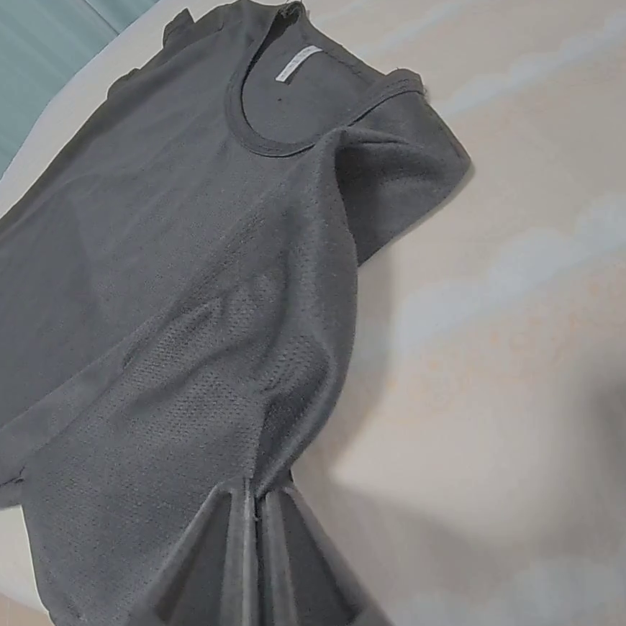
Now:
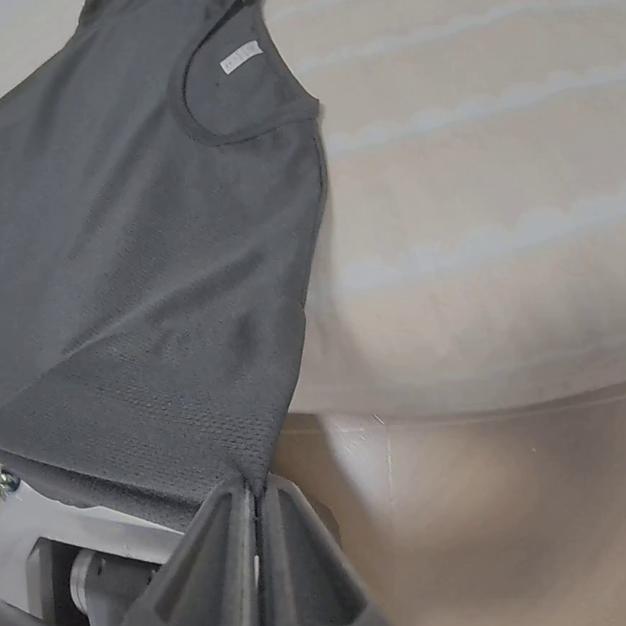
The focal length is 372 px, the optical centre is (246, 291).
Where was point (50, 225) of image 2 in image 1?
[61, 417]
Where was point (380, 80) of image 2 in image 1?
[566, 123]
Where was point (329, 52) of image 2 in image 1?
[455, 95]
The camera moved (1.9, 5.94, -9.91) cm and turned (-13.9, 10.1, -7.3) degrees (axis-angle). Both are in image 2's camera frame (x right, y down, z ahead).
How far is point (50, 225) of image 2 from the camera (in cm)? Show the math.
Same point in image 1: (61, 417)
Lens distortion: too large to triangulate
Depth by eye ~ 26.4 cm
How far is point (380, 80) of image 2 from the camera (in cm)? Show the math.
Same point in image 1: (566, 123)
Lens distortion: too large to triangulate
Depth by eye ~ 19.9 cm
